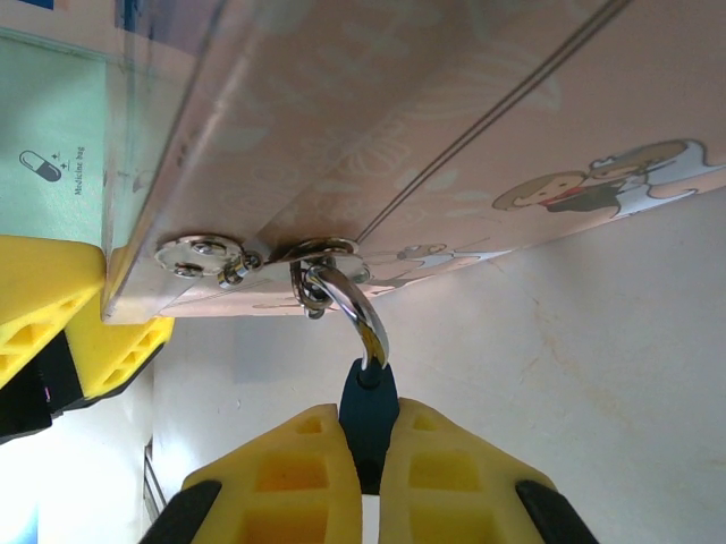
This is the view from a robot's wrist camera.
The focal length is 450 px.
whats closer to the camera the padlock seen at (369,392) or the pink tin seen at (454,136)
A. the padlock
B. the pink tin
B
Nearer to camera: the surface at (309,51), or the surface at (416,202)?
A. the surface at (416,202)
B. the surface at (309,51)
B
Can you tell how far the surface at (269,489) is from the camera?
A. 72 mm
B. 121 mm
A
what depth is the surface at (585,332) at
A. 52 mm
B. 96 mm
B
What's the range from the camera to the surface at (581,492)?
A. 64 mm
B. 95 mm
B
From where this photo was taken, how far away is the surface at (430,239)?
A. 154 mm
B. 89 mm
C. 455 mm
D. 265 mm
B
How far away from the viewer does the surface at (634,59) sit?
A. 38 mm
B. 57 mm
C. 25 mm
A
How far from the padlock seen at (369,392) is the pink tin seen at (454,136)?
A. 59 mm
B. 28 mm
A
